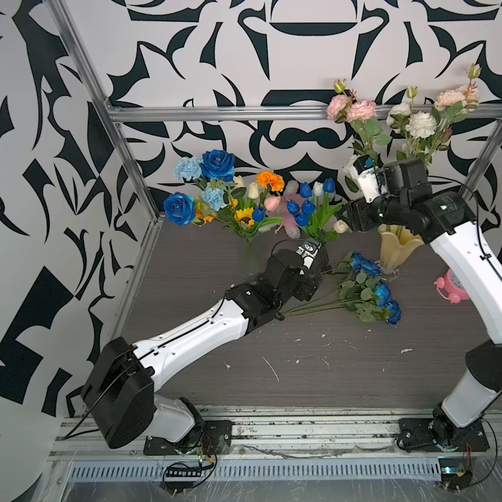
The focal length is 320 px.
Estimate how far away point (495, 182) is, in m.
1.050
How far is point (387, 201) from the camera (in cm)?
61.6
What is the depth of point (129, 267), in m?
1.106
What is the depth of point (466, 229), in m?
0.492
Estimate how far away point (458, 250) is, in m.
0.481
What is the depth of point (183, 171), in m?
0.759
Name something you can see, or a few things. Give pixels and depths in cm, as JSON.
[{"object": "blue rose low", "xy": [394, 316], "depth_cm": 91.1}, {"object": "blue rose", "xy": [358, 262], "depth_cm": 102.5}, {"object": "mixed sunflower bouquet", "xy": [208, 187], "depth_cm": 66.8}]
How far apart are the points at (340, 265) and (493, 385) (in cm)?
59.5
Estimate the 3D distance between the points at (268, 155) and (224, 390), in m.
0.739
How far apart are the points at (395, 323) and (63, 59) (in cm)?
112.0
